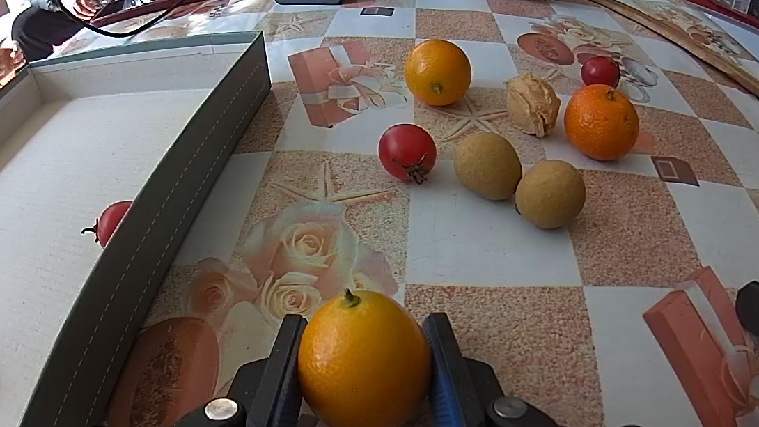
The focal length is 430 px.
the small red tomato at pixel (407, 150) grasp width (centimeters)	2.4
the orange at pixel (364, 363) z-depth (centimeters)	9.0
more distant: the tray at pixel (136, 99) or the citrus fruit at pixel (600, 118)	tray
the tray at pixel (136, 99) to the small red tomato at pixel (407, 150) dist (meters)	0.184
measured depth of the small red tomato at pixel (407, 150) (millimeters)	165
